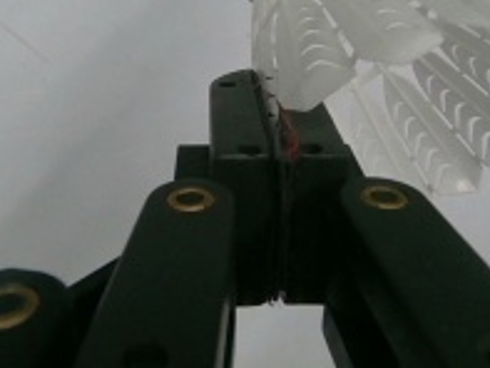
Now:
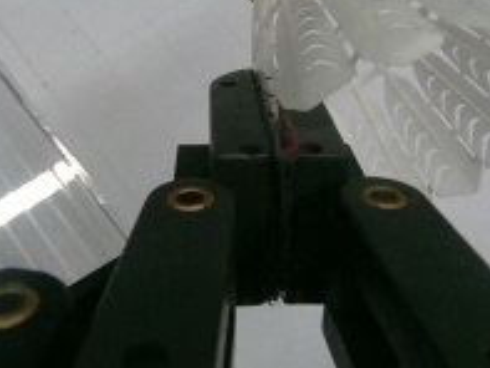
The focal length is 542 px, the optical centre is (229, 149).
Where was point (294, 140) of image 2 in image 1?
on the gripper
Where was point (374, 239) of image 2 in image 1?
on the gripper
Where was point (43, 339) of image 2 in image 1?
on the gripper
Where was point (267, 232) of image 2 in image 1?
on the gripper
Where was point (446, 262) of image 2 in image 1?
on the gripper
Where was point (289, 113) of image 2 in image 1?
on the gripper
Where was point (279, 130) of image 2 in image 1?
on the gripper
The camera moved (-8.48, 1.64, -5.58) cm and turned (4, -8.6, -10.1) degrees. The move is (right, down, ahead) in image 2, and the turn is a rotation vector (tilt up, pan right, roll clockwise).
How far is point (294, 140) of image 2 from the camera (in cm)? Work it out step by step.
Match in image 1: it moves with the camera, so can't triangulate
Estimated depth ≈ 9.2 cm
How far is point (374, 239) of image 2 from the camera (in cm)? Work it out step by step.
Match in image 1: it moves with the camera, so can't triangulate
Estimated depth ≈ 7.0 cm
